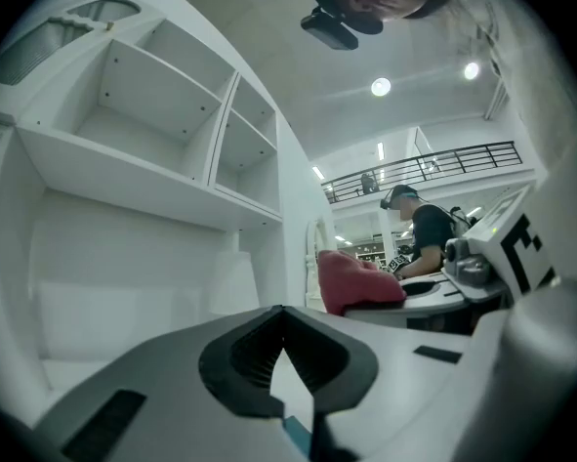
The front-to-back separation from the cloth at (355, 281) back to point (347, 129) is 4.11 metres.
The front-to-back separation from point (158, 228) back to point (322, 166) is 5.11 metres.
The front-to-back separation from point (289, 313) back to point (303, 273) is 1.03 metres.
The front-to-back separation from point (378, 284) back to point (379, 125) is 3.71 metres.
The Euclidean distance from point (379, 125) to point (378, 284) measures 5.87 metres.
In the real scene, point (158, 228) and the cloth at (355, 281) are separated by 0.54 metres, point to point.
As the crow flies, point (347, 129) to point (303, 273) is 5.21 metres.
